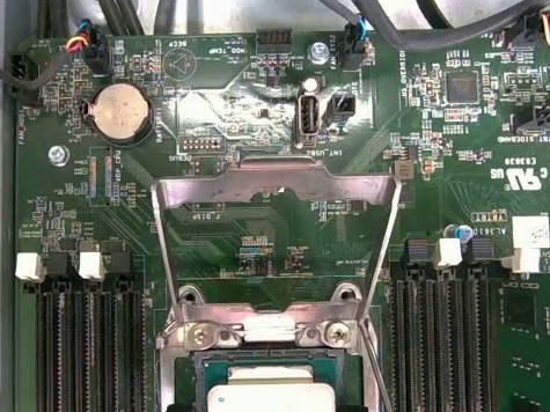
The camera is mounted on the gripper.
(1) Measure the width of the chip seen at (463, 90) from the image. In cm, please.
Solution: 1.1 cm
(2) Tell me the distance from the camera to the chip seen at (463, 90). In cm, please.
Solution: 16.4 cm
